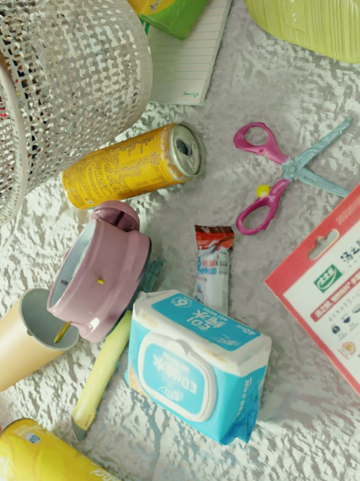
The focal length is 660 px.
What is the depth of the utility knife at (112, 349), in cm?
68.2
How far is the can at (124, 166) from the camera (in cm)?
67.3
